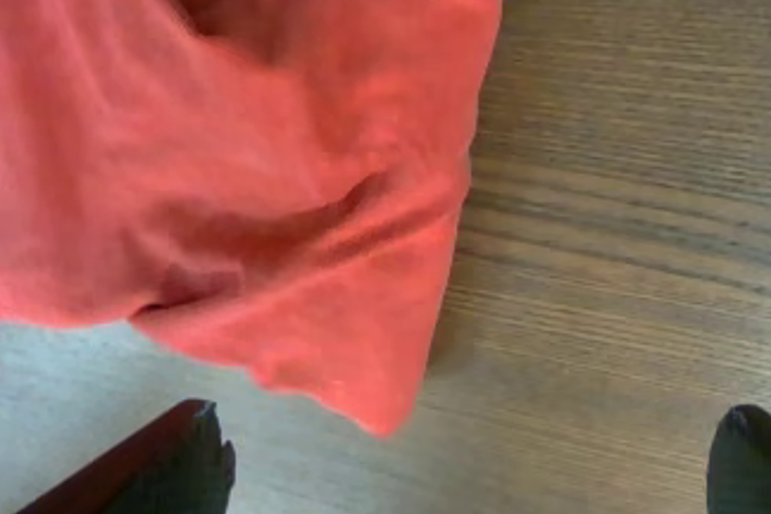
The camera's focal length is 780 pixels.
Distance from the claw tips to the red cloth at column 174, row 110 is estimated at 156mm.
